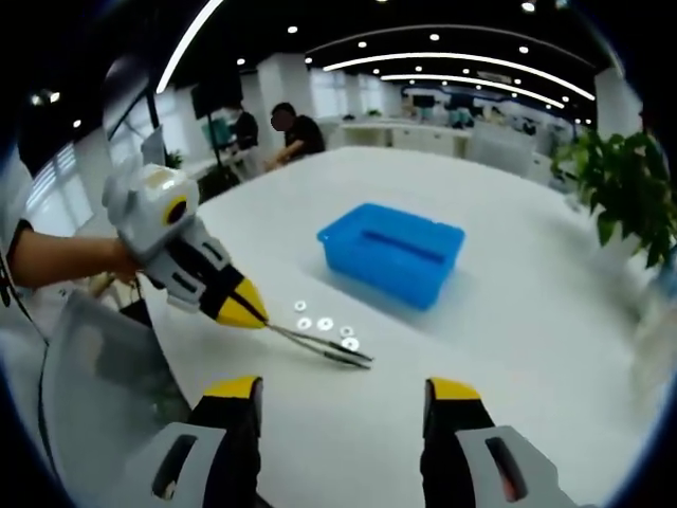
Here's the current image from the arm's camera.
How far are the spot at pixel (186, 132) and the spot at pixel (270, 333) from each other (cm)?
442.2 centimeters
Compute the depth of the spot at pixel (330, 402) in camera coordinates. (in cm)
17.7 centimeters
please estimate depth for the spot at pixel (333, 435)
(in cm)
15.2 centimeters
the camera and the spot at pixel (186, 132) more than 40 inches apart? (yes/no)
yes
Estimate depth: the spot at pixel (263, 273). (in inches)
12.9 inches
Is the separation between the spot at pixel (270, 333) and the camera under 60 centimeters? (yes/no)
yes
